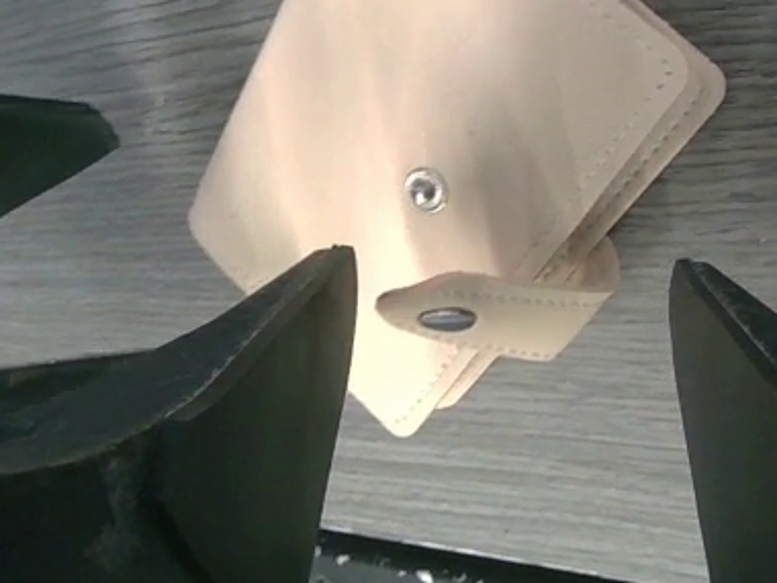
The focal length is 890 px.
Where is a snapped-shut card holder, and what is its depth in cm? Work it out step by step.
Position in the image: (477, 97)
Edge pixels: (273, 18), (610, 292)
Apparent span = √((610 − 273)² + (292 − 18)²) = 434 px
Real span ≈ 8.4 cm
Depth = focal length × real span / apparent span = 890 × 8.4 / 434 = 17.2 cm
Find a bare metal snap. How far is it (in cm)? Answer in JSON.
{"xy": [448, 320], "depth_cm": 15.0}
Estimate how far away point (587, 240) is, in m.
0.164
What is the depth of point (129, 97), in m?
0.221
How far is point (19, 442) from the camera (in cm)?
7.1
